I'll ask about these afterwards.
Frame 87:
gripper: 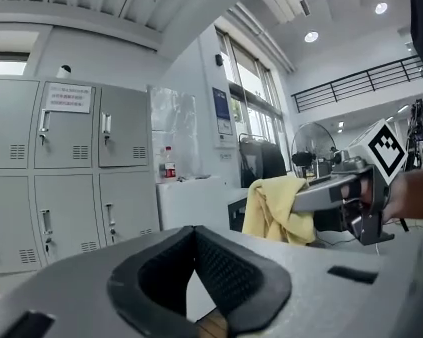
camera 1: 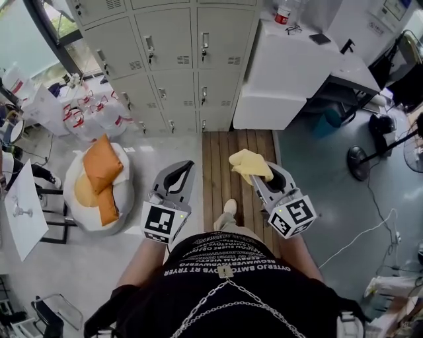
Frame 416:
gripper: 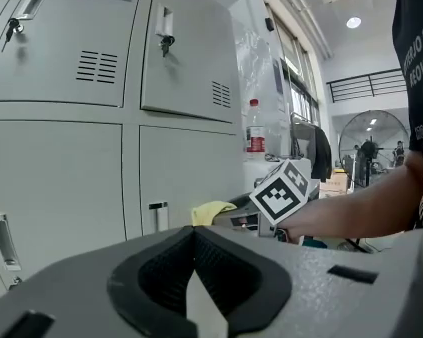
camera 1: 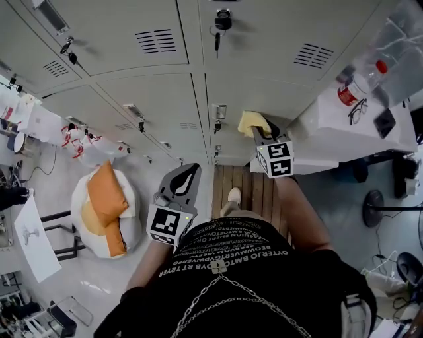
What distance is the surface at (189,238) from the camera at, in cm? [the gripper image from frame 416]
9.8 cm

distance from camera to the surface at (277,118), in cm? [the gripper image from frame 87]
455.3 cm

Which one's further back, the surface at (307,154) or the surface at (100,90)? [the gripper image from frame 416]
the surface at (307,154)

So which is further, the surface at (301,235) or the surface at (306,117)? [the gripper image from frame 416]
the surface at (306,117)

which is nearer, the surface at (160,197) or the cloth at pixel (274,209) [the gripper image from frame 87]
the cloth at pixel (274,209)

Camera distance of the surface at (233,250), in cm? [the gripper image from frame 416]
7.5 cm

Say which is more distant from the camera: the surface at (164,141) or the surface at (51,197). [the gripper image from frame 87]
the surface at (164,141)

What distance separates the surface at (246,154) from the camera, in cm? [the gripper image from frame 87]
220.1 cm

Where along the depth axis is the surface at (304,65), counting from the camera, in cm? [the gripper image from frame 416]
365.1 cm

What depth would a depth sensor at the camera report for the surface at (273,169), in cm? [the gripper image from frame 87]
232.3 cm

